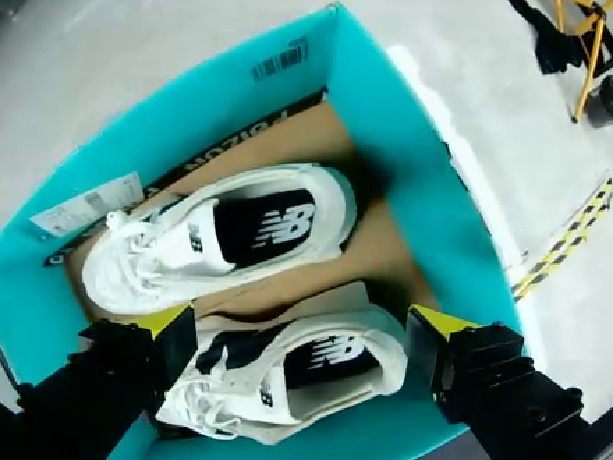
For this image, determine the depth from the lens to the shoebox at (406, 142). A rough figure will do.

172 mm or so.

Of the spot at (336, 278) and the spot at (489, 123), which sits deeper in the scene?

My answer is the spot at (489, 123).

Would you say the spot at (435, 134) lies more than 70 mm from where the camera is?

Yes.

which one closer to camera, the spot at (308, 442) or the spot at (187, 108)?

The spot at (187, 108) is closest.

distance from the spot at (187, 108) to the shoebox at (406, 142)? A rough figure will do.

About 144 mm apart.

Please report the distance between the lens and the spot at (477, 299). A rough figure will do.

That's 182 mm.

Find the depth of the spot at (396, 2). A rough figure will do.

Roughly 1021 mm from the viewpoint.

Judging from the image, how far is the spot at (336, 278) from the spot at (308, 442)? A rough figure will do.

About 161 mm, straight-line.

